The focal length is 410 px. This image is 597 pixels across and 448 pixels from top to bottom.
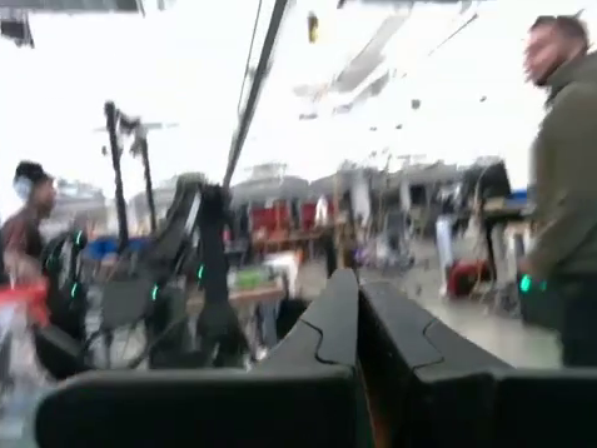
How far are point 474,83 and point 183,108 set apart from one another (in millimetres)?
3364

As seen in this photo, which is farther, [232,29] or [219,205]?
[232,29]

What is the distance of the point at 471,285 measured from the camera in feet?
15.558

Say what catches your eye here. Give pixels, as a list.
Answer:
- green jacket [583,187]

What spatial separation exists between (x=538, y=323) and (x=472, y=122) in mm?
2515

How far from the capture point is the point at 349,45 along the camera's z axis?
450.8 centimetres

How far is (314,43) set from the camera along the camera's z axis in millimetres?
4455

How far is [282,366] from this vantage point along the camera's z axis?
0.059 metres

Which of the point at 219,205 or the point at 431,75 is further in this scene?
the point at 431,75

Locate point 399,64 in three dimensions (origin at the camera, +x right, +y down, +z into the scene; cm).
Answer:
(119.8, -187.9, 471.4)

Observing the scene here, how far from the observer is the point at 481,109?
187.74 inches

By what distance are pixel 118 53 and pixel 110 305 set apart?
166.33 inches

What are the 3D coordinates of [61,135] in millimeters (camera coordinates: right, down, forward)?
(-2397, -897, 4189)

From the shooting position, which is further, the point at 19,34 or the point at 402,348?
the point at 19,34

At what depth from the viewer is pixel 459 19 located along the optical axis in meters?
4.345

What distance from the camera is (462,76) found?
4670 mm

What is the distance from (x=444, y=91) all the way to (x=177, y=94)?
3.104 m

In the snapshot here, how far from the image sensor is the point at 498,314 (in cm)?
403.3
